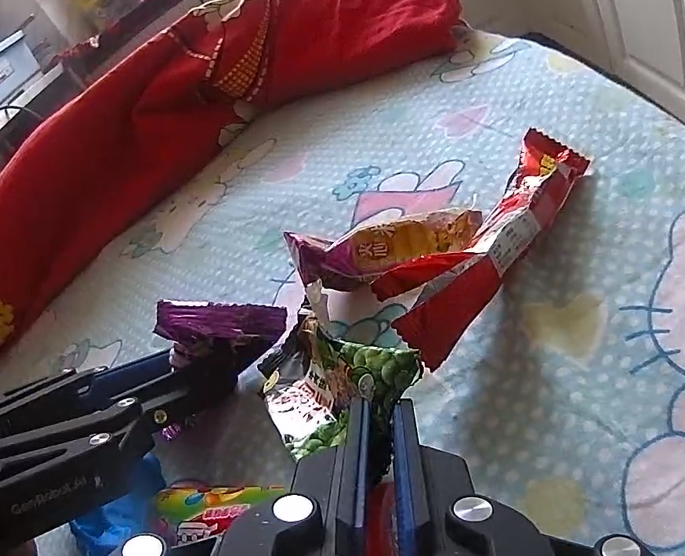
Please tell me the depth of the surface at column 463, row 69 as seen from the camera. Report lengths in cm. approximately 28.5 centimeters
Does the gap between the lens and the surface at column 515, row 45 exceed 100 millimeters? yes
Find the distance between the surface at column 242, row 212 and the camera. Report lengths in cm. approximately 29.4 centimeters
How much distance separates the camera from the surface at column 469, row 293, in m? approximately 0.147 meters
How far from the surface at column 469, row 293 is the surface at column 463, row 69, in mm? approximately 201 millimeters
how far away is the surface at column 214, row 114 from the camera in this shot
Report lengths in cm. approximately 39.2 centimeters
